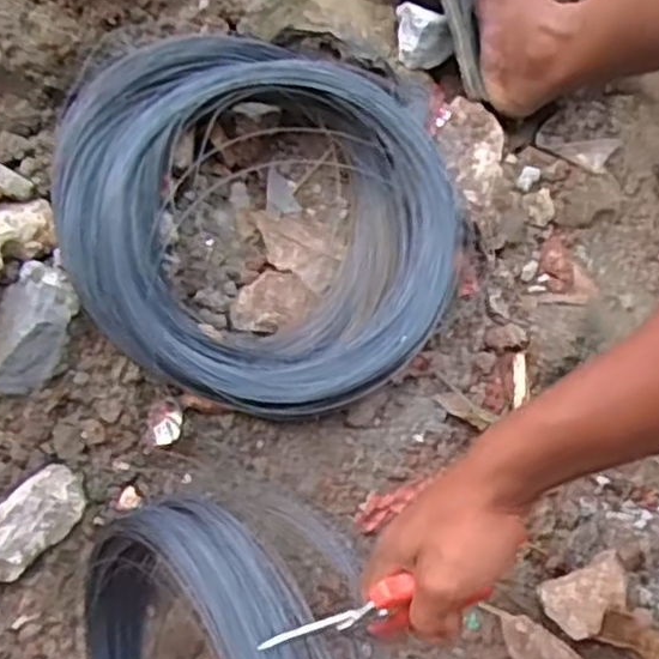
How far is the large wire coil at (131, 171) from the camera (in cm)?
71.1
